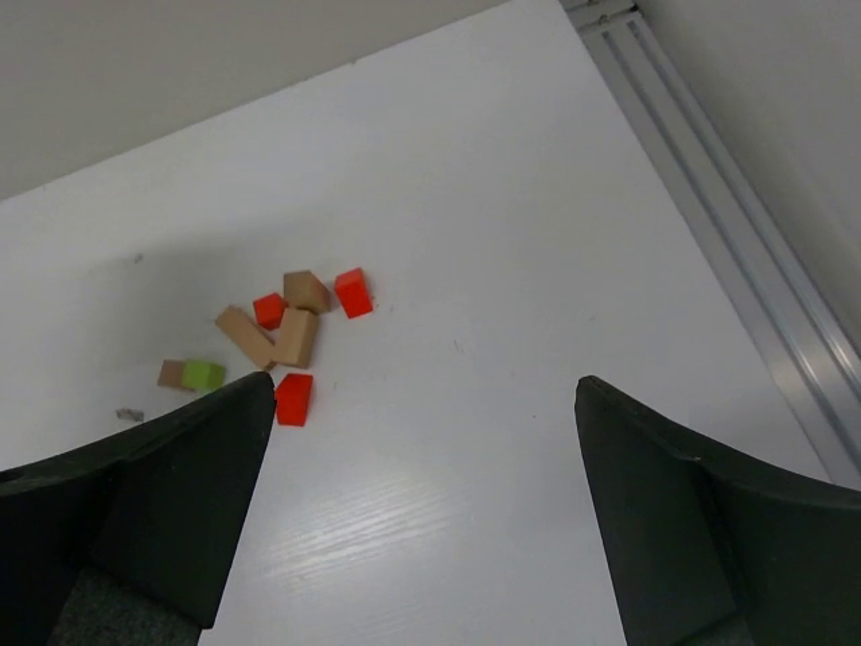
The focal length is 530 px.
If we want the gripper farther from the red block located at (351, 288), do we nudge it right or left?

right

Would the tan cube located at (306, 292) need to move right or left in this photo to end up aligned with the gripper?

right

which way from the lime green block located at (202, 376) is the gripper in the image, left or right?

right

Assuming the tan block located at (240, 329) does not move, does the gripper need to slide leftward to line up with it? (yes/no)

Yes

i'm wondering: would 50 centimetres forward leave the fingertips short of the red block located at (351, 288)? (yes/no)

No

